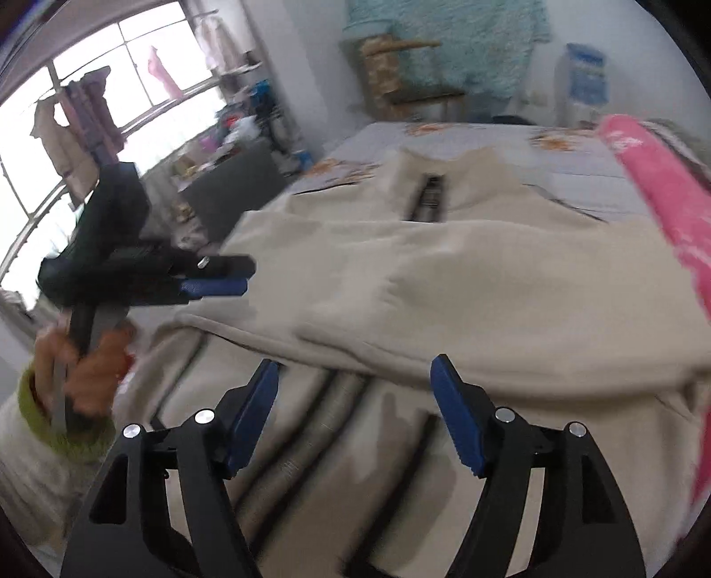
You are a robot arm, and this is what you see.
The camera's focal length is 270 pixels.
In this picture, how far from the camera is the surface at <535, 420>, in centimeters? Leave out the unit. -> 12.4
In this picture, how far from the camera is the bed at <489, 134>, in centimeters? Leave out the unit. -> 42.4
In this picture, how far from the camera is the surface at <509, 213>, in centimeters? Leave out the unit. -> 25.0
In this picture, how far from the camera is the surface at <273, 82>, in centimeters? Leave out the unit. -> 145.4
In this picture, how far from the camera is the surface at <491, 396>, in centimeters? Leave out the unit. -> 14.1
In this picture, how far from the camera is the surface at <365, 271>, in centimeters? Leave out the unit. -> 23.8
